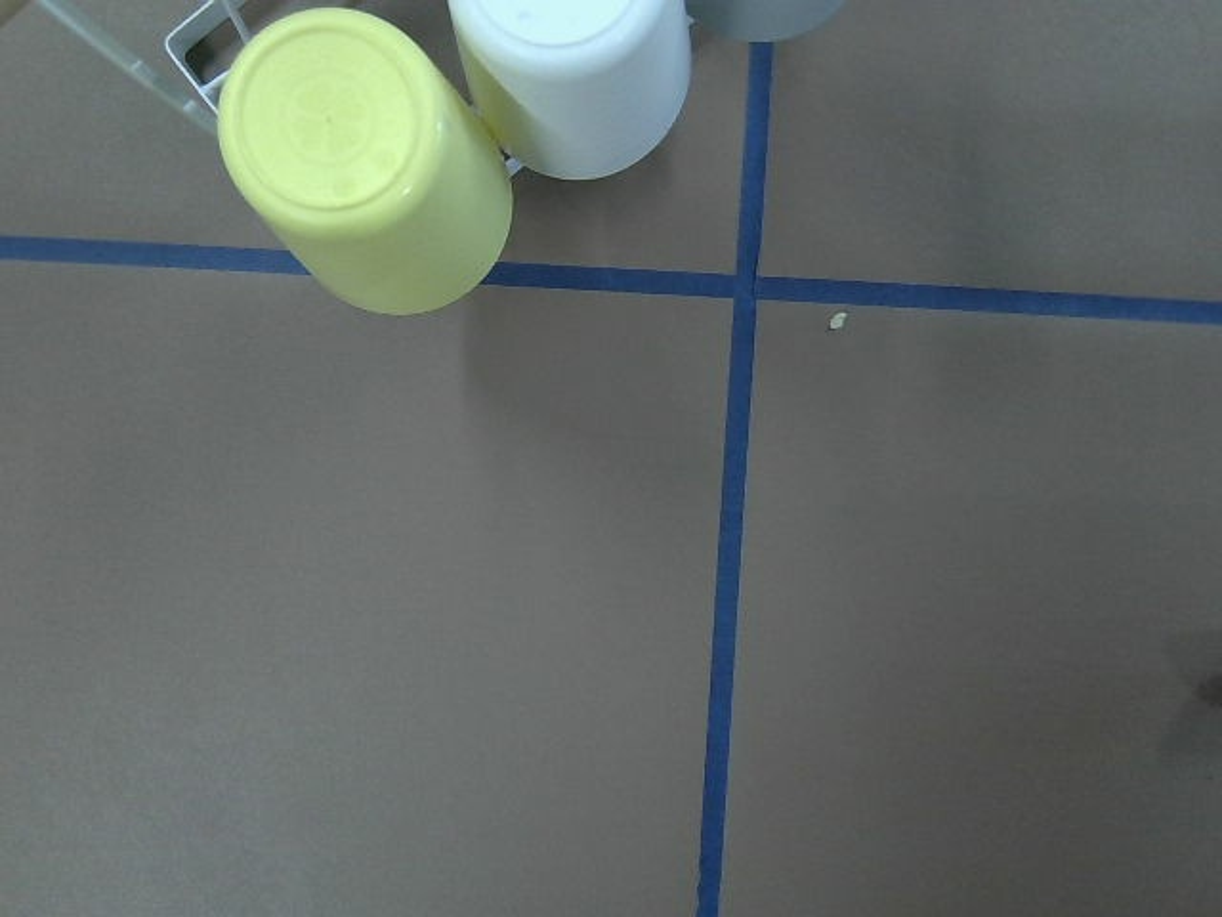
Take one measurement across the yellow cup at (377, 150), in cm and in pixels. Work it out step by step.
Actual size ≈ 5.8 cm
Endpoints: (277, 234), (452, 88)
Size in pixels = √((452 − 277)² + (234 − 88)²) = 228 px
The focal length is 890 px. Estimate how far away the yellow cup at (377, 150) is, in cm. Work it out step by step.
Distance from the camera = focal length × actual size / size in pixels = 890 × 5.8 / 228 = 22.6 cm
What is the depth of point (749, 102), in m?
0.372
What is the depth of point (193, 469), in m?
0.380
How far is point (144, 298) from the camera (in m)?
0.378
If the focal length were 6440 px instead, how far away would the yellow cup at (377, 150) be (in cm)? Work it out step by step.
Distance from the camera = focal length × actual size / size in pixels = 6440 × 5.8 / 228 = 163.8 cm
